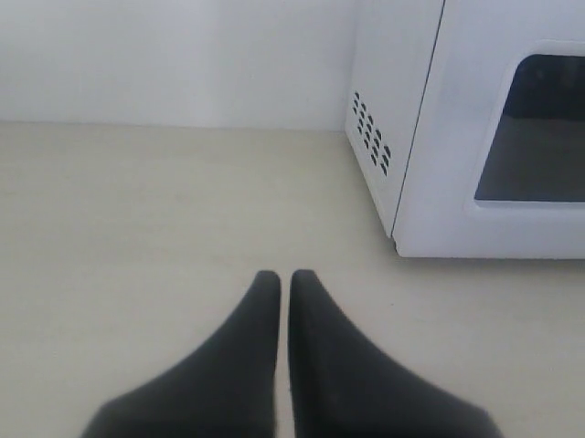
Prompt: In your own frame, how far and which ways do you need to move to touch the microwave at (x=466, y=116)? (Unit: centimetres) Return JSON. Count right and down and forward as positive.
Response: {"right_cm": 13.0, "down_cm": -1.1, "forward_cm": 23.8}

